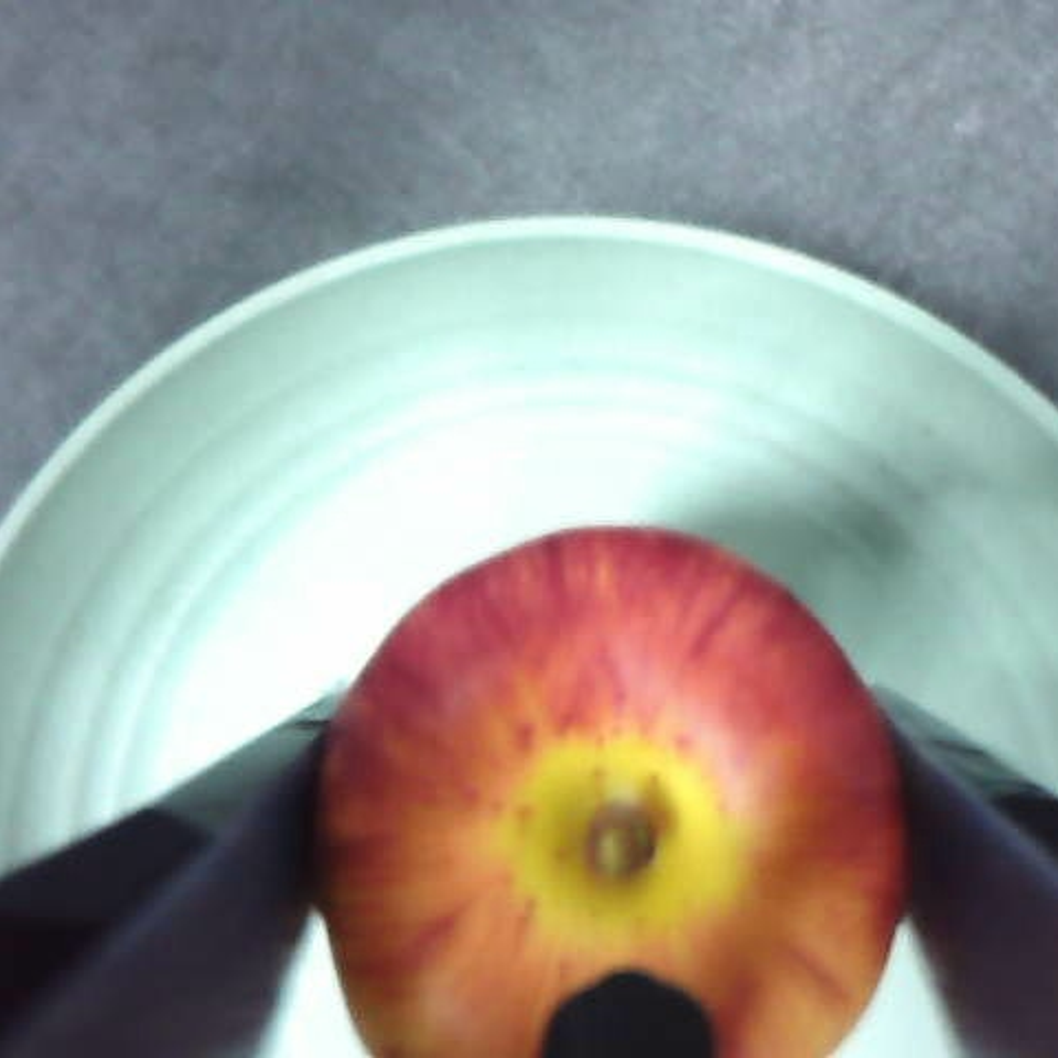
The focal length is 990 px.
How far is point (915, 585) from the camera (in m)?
0.161
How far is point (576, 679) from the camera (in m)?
0.099
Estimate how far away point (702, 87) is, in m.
0.171
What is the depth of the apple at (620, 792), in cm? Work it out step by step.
True size ≈ 6.2 cm
Opposite edges: (318, 792), (900, 792)
Size in the image = 900 − 318 = 582 px
Depth = focal length × true size / size in the image = 990 × 6.2 / 582 = 10.5 cm
